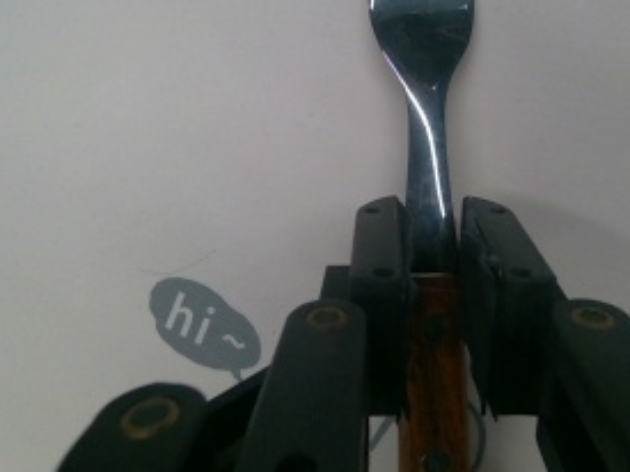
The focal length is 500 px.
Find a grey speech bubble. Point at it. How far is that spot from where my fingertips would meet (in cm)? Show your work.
Where the fingertips would meet: at (428, 237), depth ≈ 11.2 cm
Grey speech bubble: at (205, 328), depth ≈ 13.0 cm
Forward = object depth - fingertip depth = 13.0 - 11.2 = 1.8 cm
Right of the fingertips ≈ -5.7 cm
Down from the fingertips ≈ 2.5 cm
Straight-line distance = √(forward² + right² + down²) = √(1.8² + (-5.7)² + 2.5²) = 6.5 cm
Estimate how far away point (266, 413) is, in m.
0.052
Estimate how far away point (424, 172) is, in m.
0.096
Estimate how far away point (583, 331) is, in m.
0.065
